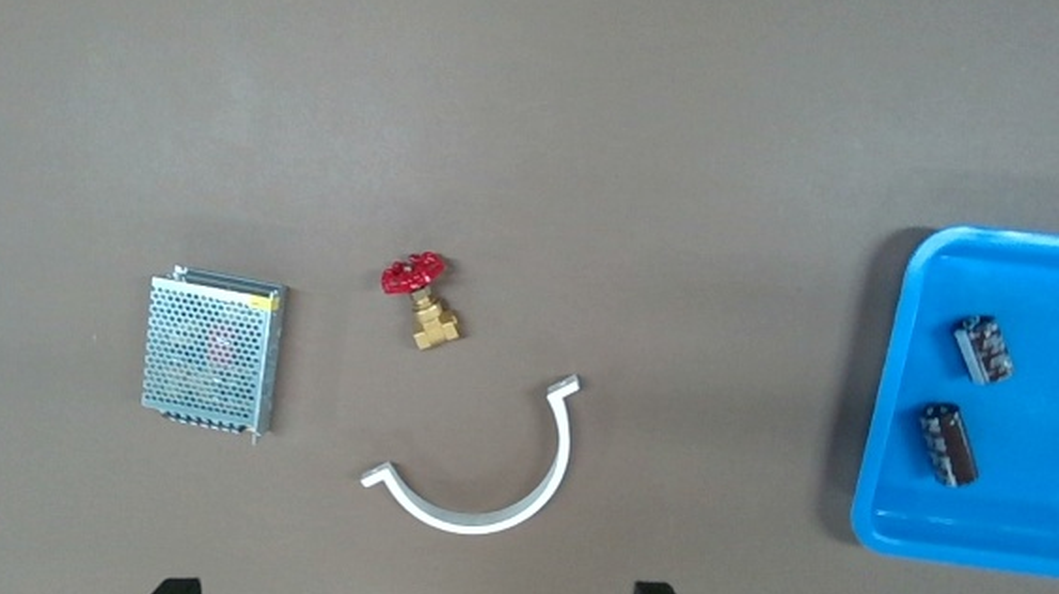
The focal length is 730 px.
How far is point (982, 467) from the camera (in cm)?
59.1
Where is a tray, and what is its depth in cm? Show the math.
Position in the image: (997, 521)
Endpoints: (955, 228), (955, 562)
Size in the image = 562 - 228 = 334 px
Physical size: about 26.7 cm
Distance from the camera = focal length * physical size / size in the image = 730 * 26.7 / 334 = 58.4 cm
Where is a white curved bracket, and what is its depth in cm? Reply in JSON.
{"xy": [471, 525], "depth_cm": 62.1}
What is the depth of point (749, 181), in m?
0.566
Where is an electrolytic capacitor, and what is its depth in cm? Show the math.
Position in the image: (943, 431)
Endpoints: (936, 403), (960, 485)
Size in the image = sqrt((960 - 936)^2 + (485 - 403)^2) = 85 px
Physical size: about 6.7 cm
Distance from the camera = focal length * physical size / size in the image = 730 * 6.7 / 85 = 57.5 cm
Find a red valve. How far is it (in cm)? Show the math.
Position in the image: (412, 273)
Endpoints: (382, 288), (441, 259)
Size in the image = sqrt((441 - 382)^2 + (288 - 259)^2) = 66 px
Physical size: about 5.1 cm
Distance from the camera = focal length * physical size / size in the image = 730 * 5.1 / 66 = 56.4 cm
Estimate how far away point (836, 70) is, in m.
0.546
